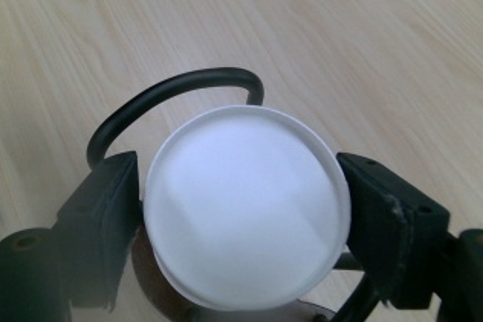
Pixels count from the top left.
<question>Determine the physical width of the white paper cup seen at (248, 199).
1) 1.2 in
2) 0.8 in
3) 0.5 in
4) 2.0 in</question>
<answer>4</answer>
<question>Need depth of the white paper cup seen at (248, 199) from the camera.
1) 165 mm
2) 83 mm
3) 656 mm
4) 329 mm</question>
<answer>2</answer>
